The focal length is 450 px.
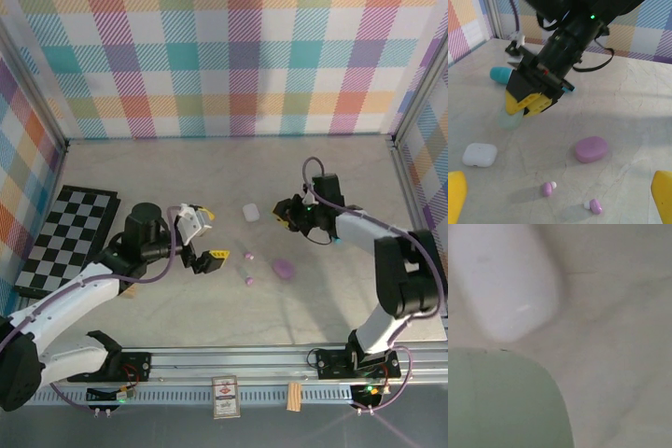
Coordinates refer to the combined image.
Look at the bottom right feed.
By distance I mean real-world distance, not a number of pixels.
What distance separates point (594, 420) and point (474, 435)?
118 millimetres

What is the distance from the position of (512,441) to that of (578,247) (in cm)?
10.8

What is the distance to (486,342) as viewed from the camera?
0.219 m

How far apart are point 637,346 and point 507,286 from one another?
0.051 meters

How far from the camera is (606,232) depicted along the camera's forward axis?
0.518 feet

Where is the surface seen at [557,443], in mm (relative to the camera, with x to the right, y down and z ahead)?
(-1, 18, 75)

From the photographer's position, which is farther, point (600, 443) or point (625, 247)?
point (600, 443)

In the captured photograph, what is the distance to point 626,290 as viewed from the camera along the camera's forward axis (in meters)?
0.158

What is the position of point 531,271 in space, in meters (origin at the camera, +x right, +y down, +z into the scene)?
(-0.010, -0.023, 0.164)

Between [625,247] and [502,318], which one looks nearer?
[625,247]

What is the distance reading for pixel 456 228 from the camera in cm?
18.2

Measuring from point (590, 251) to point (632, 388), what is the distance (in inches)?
2.00

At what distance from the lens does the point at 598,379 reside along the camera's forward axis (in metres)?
0.177

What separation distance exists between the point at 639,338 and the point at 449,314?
114mm

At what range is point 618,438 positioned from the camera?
0.177m

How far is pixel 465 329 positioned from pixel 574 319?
74mm

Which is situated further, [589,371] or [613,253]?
[589,371]

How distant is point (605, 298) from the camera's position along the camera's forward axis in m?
0.165

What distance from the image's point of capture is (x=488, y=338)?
0.217 metres

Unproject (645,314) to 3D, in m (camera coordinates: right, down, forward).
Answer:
(0.028, -0.007, 0.156)

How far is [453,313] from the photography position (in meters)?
0.232
